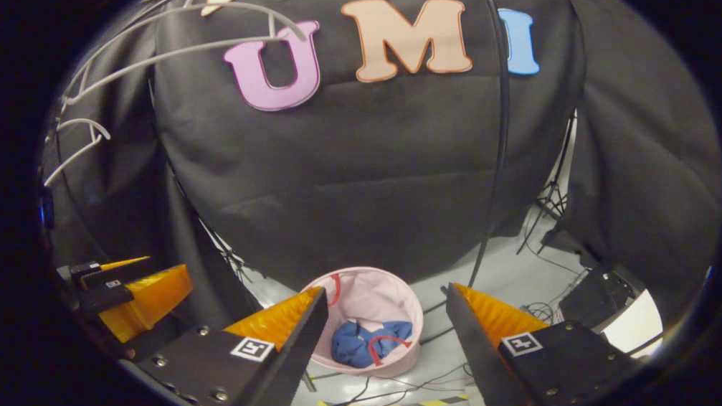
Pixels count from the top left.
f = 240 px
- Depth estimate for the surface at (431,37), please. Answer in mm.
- 443 mm.
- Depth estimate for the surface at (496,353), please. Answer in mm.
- 61 mm.
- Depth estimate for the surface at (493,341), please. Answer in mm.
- 72 mm.
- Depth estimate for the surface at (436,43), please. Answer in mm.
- 455 mm.
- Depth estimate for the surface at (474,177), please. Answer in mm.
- 713 mm.
